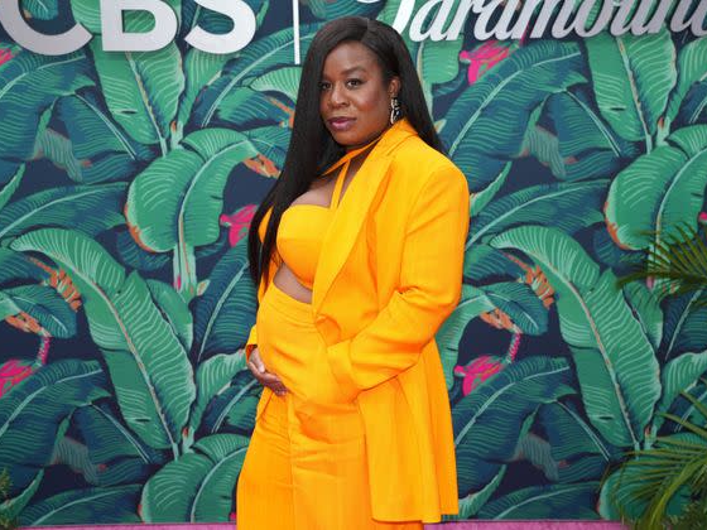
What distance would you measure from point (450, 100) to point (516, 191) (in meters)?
0.42

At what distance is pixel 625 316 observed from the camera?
3600mm

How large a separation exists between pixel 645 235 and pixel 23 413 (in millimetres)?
2449

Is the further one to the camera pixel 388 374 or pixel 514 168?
pixel 514 168

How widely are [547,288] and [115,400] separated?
1690 millimetres

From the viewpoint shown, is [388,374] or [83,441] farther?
[83,441]

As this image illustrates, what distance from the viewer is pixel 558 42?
3467 millimetres

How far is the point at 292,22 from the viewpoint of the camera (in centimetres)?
345

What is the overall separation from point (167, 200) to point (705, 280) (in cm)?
190

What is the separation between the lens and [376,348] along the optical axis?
5.76 ft

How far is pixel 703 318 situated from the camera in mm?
3617

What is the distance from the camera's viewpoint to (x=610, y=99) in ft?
11.5

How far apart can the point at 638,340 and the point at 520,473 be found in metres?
0.69

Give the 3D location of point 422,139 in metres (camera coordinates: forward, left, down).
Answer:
(1.89, -0.14, -0.25)

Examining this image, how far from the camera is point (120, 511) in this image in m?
3.69

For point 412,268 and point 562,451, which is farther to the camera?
point 562,451

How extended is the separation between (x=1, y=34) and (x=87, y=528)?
1889mm

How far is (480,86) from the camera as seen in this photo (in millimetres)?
3484

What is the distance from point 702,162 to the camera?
3539 mm

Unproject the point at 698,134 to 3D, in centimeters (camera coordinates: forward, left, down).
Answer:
(352, -128, -48)

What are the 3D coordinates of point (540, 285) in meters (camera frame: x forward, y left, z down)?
(3.57, -0.70, 0.08)
